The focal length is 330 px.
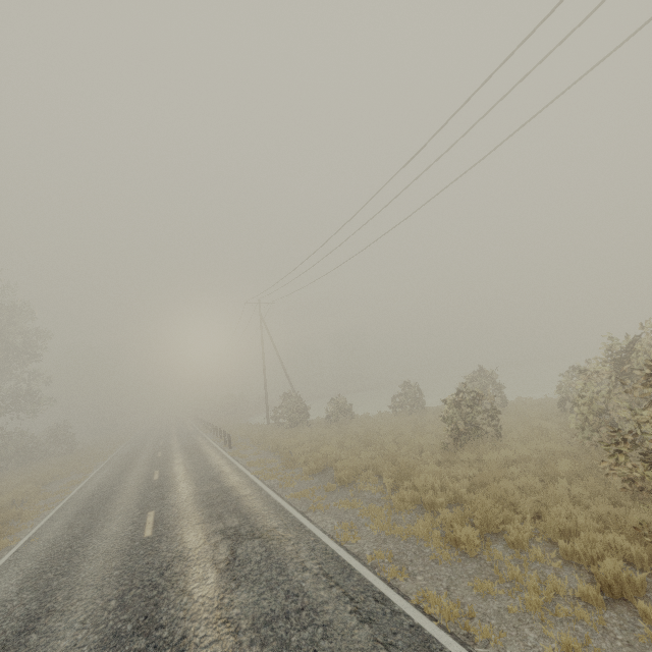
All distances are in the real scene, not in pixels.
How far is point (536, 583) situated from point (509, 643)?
3.72 feet

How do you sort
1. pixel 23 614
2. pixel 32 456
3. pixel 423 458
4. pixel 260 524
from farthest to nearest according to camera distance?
pixel 32 456 → pixel 423 458 → pixel 260 524 → pixel 23 614

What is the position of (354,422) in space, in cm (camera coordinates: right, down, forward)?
(196, 675, 2286)

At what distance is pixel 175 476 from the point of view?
49.9 feet

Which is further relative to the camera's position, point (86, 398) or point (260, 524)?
point (86, 398)

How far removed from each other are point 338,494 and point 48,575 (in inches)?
290

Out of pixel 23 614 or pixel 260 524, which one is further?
pixel 260 524

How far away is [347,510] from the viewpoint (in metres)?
8.97

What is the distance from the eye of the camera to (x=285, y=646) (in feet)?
14.3

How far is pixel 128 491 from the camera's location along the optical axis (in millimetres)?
13812

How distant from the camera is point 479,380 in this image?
20297 millimetres

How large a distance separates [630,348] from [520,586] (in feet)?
28.7

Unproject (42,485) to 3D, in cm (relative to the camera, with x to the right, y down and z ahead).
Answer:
(-1718, 965, 1973)

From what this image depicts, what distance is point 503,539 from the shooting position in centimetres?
645

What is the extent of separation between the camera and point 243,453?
19.4 metres

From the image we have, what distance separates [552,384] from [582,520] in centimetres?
3236

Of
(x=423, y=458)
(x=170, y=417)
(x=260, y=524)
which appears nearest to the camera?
(x=260, y=524)

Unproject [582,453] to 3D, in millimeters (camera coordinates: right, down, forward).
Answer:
(7749, 3867, 9859)

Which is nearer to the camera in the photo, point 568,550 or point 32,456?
point 568,550
